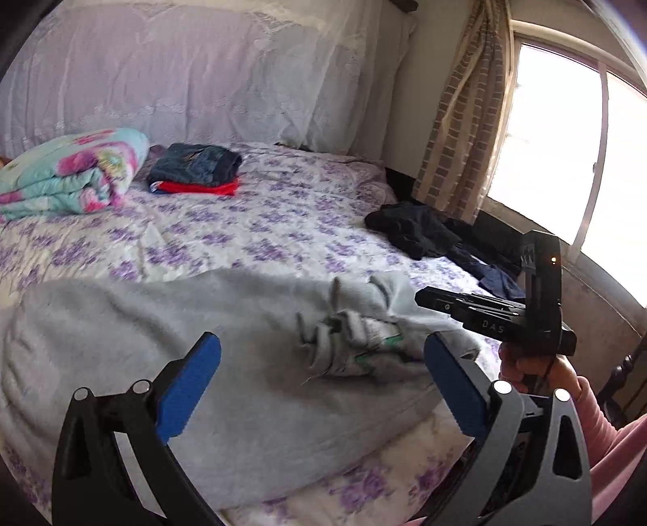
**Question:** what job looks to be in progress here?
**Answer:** It looks like clothes are being folded on a bed.

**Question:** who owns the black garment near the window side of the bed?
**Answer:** Can't tell who owns it from the photo.

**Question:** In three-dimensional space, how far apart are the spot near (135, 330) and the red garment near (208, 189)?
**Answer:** 489 mm

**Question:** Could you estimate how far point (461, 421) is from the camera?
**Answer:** 65 mm

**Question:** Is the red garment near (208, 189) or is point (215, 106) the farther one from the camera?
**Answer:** Point (215, 106)

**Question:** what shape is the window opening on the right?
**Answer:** It looks roughly rectangular, tilted by the camera angle.

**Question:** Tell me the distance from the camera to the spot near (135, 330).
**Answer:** 159 mm

